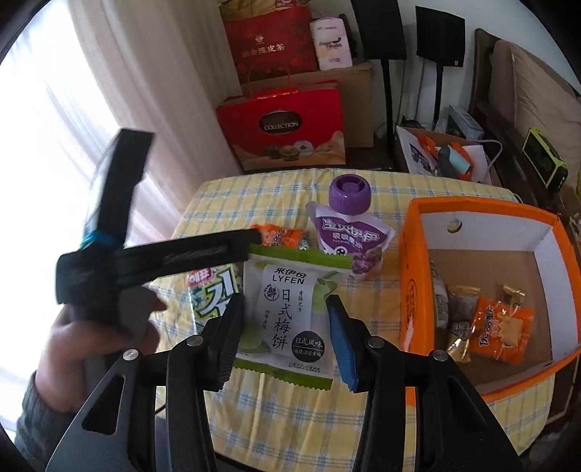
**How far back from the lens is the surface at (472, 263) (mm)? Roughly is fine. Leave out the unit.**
194

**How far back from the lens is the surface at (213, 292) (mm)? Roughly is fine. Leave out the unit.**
241

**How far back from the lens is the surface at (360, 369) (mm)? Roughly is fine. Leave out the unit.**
65

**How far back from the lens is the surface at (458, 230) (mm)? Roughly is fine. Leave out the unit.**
193

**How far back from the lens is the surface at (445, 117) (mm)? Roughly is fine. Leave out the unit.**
709

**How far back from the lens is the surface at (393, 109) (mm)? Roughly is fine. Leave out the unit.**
762

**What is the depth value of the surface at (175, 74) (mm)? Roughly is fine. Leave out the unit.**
303

